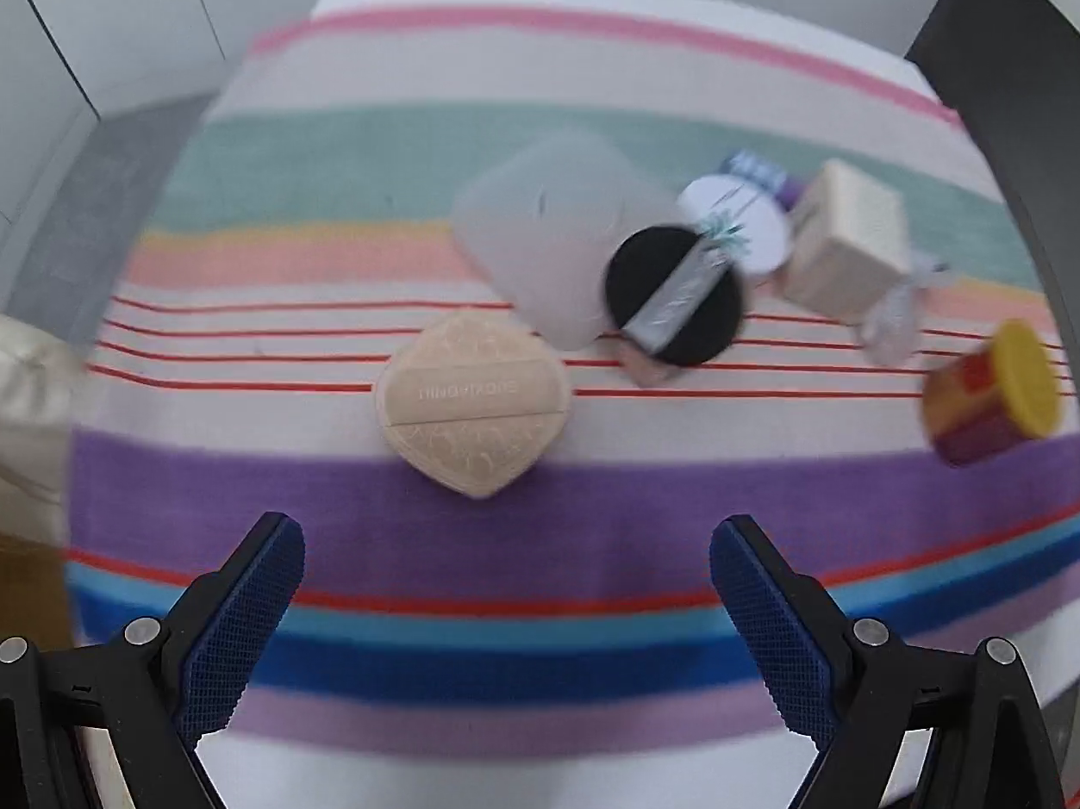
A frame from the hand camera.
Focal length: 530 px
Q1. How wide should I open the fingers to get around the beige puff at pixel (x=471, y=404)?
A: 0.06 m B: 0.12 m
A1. A

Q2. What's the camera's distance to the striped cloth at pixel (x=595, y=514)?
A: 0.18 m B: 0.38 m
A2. A

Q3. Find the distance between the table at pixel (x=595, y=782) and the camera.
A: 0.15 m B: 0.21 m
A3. A

